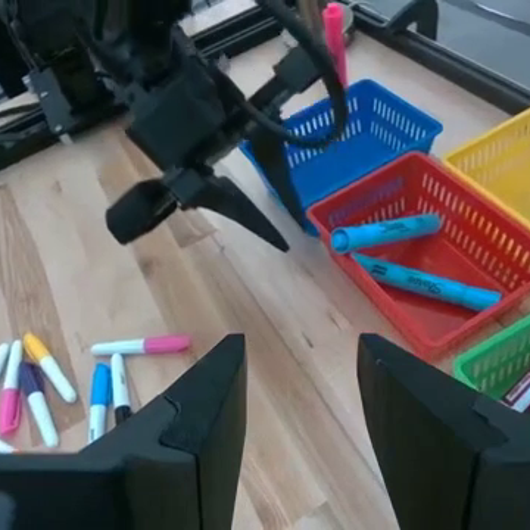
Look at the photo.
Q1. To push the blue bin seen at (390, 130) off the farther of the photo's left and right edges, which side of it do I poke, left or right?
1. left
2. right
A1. 2

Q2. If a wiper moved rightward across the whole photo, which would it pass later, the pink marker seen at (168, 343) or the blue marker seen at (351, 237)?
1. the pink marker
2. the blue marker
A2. 2

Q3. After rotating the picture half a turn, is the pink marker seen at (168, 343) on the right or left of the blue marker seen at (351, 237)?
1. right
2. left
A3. 1

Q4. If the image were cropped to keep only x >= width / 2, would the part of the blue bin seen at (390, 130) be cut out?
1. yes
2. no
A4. 2

